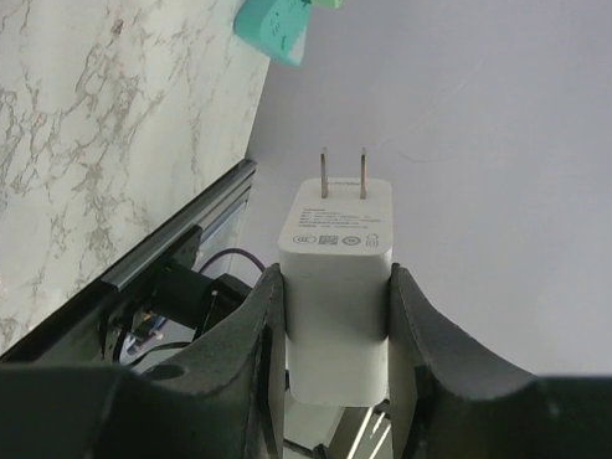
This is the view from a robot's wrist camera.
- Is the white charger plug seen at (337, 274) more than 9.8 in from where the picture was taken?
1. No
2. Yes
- 1.
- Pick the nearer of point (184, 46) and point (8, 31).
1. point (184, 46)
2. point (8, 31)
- 2.
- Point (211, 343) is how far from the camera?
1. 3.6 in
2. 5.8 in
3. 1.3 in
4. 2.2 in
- 1.
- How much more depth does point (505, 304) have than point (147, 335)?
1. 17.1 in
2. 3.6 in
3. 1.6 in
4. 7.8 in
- 4.
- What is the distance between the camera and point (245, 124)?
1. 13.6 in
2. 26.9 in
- 2.
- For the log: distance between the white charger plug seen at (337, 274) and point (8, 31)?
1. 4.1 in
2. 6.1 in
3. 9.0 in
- 3.
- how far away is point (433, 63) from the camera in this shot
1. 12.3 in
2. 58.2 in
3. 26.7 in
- 3.
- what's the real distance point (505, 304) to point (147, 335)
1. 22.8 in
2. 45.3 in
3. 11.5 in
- 1.
